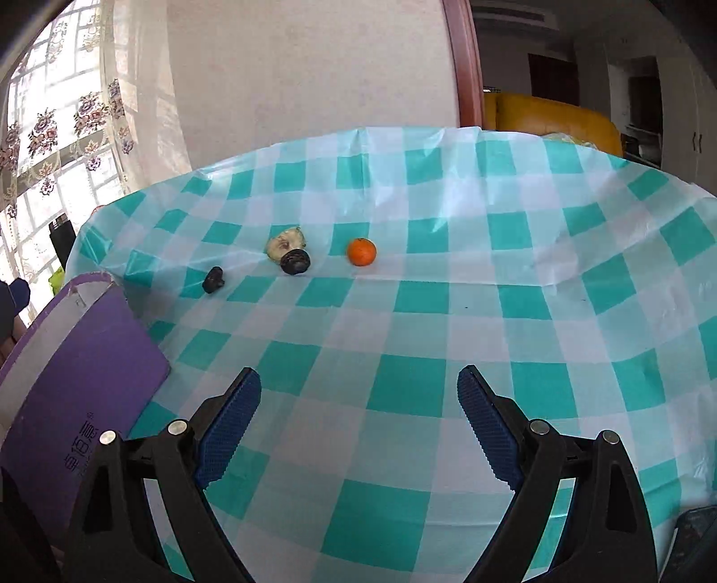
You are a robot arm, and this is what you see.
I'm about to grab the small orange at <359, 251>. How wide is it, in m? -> roughly 0.040m
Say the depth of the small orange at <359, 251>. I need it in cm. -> roughly 35.3cm
